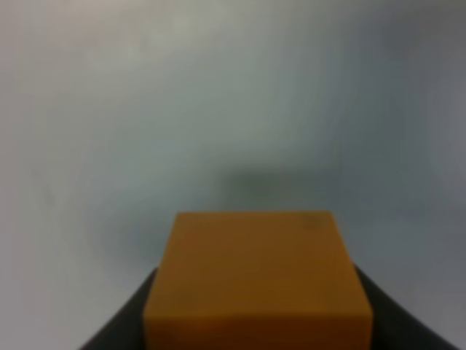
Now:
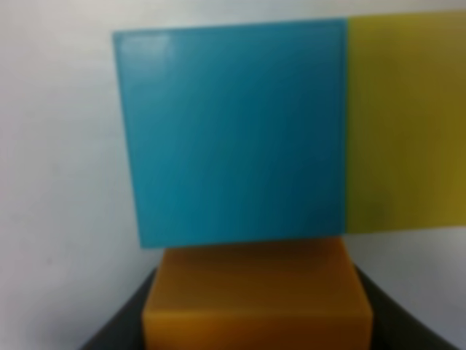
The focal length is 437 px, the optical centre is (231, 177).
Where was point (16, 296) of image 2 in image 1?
[98, 21]
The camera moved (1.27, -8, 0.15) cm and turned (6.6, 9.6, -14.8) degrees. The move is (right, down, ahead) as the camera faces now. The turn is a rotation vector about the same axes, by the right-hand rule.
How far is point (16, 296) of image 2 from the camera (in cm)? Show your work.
Same point in image 1: (98, 21)
Lens distortion: small
Without the rotation = (98, 21) rotated by (-6.6, -9.6, 14.8) degrees = (61, 30)
Shift in y = 30 − 296 = -266 px
Pixels from centre = 30 − 177 = -147 px
Depth = (focal length × move down − pixels from centre × move ahead) / shift = (437 × (-8) − (-147) × 0.15) / (-266) = (-3496 − (-22.05)) / (-266) = -3473.95 / (-266) = 13.1 cm
